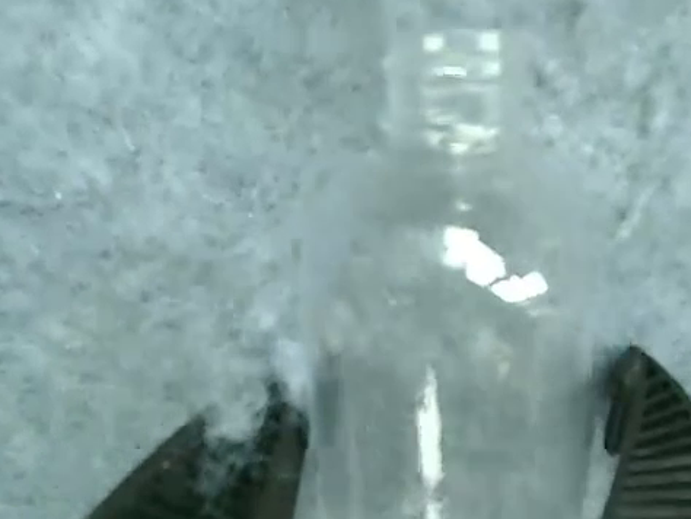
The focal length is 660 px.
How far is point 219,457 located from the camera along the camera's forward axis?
9.5 cm

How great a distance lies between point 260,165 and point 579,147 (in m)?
0.049

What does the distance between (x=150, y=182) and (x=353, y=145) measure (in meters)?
0.032

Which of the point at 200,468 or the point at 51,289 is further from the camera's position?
the point at 51,289

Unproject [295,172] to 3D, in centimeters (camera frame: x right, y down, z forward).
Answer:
(-0.8, -1.4, 10.3)

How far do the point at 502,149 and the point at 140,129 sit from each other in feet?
0.180

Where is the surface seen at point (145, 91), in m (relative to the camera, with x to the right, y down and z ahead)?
(-0.030, -0.025, 0.101)

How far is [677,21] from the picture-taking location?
9.1cm

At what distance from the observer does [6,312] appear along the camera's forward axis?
11.5 centimetres

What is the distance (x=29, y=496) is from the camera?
5.00 inches

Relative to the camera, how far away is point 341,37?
96mm

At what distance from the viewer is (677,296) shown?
0.104 metres

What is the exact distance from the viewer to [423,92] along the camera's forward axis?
9.5 cm

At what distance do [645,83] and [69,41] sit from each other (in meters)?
0.085

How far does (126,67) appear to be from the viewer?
3.93 inches

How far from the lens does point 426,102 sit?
9.5 cm

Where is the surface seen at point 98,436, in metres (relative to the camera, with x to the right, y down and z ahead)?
(-0.044, 0.031, 0.122)

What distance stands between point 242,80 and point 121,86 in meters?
0.018
